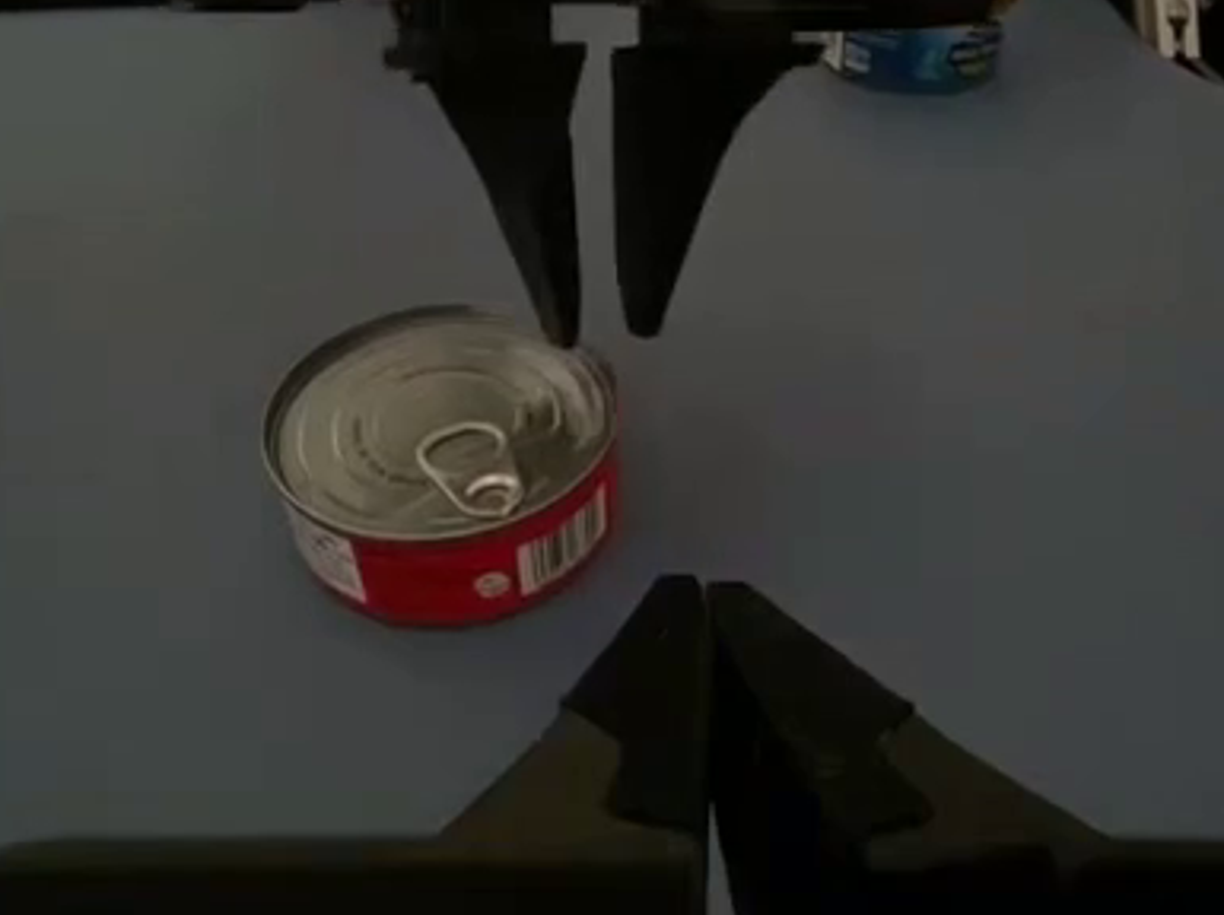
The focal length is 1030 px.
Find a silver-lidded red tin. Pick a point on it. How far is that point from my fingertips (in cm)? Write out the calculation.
Where the fingertips would meet: pixel (719, 637), depth ≈ 11.0 cm
Silver-lidded red tin: pixel (437, 420), depth ≈ 24.6 cm
Forward = object depth − fingertip depth = 24.6 − 11.0 = 13.6 cm
Right of the fingertips ≈ -5.5 cm
Down from the fingertips ≈ -2.8 cm
Total distance = √(forward² + right² + down²) = √(13.6² + (-5.5)² + (-2.8)²) = 14.9 cm
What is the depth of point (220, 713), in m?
0.23
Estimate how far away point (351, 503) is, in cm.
22.8
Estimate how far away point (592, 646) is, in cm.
23.7
